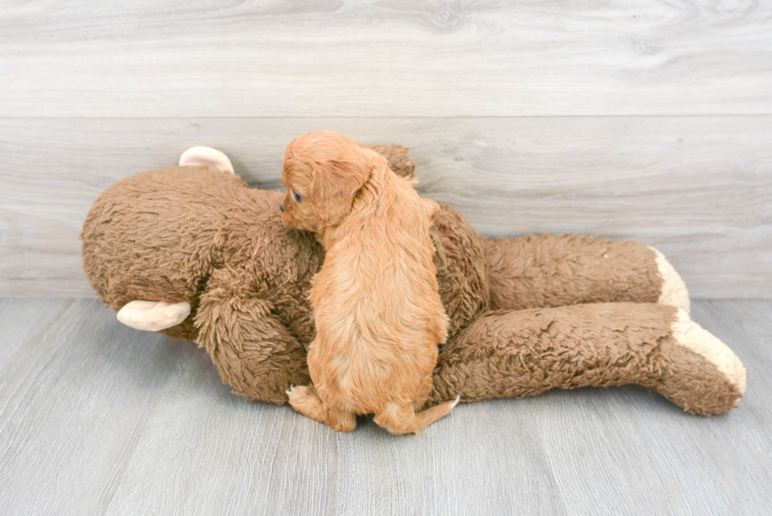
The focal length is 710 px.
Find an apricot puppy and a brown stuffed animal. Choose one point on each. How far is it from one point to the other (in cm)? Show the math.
Apricot puppy: pixel (365, 287), depth: about 58.9 cm
Brown stuffed animal: pixel (483, 287), depth: about 69.1 cm
Gap across the image: about 11.2 cm
Depth gap = 69.1 - 58.9 = 10.2 cm
Straight-line distance = sqrt(gap across the image^2 + depth gap^2) = sqrt(11.2^2 + 10.2^2) = 15.1 cm
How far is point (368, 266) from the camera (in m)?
0.59
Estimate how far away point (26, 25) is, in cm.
69.1
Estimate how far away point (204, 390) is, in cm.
70.0
